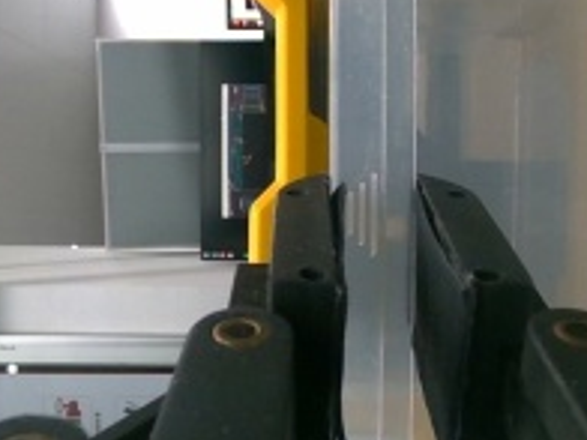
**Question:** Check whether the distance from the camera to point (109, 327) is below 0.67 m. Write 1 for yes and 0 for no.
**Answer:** 0

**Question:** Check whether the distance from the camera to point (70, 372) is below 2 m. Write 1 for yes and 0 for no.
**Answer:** 1

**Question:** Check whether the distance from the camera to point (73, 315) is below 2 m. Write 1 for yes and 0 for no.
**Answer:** 1

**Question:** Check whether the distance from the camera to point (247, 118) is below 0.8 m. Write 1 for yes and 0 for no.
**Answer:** 0

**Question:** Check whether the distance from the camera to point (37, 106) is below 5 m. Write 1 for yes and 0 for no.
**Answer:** 1

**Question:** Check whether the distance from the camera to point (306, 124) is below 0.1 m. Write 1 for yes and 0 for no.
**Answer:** 0

